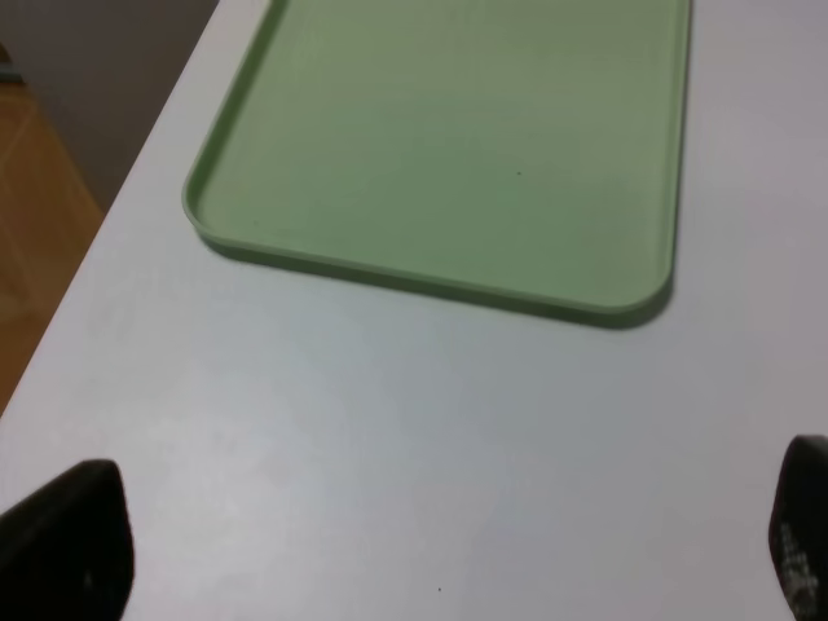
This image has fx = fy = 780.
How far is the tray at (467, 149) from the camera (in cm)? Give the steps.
Actual span ≈ 26.7 cm
Opposite edges: (213, 129), (680, 161)
Span in the image = sqrt((680 - 213)^2 + (161 - 129)^2) = 468 px
Distance from the camera = focal length * actual span / span in the image = 780 * 26.7 / 468 = 44.5 cm
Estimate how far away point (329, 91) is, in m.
0.481
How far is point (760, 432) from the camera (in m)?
0.366
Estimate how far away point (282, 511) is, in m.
0.350
